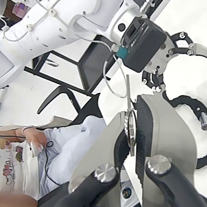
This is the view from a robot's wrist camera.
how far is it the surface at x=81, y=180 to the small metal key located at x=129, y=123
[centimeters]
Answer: 4.3 cm.
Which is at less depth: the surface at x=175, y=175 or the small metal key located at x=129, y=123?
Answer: The surface at x=175, y=175.
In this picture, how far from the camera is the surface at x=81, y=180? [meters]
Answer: 0.085 m.
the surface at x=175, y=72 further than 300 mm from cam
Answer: Yes.
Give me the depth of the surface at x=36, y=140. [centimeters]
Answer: 106.3 cm.
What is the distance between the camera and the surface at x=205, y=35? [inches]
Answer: 22.0 in.
